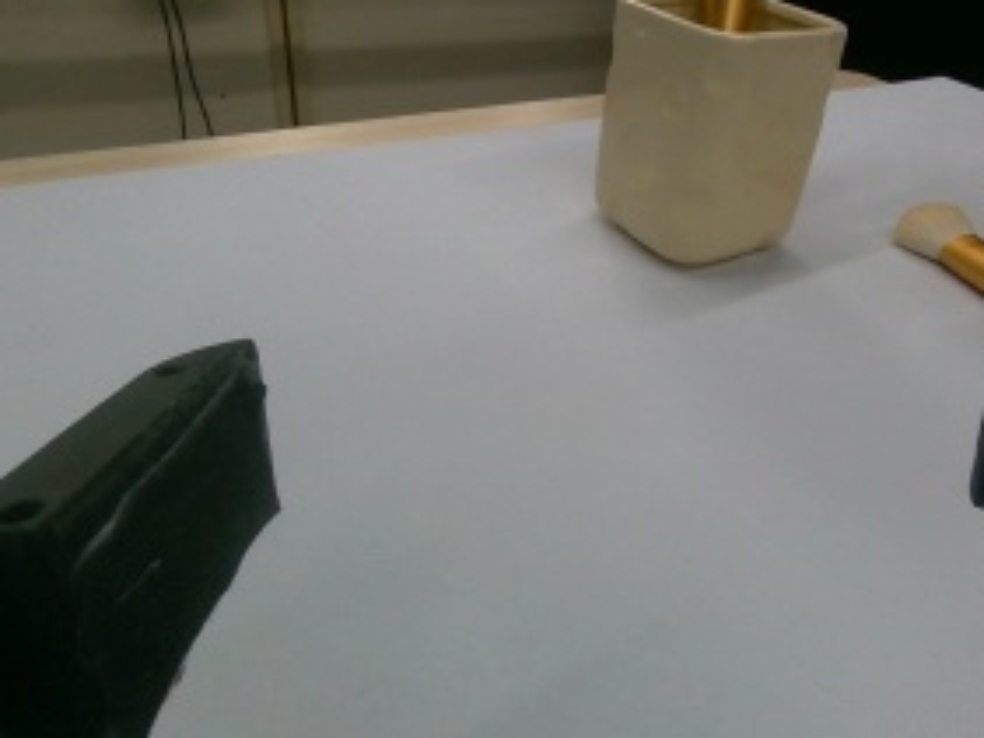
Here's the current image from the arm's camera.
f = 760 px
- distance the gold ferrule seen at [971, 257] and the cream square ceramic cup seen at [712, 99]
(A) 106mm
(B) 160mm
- (B)
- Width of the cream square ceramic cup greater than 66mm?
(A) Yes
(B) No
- (A)
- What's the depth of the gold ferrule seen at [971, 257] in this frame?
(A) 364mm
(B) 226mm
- (A)
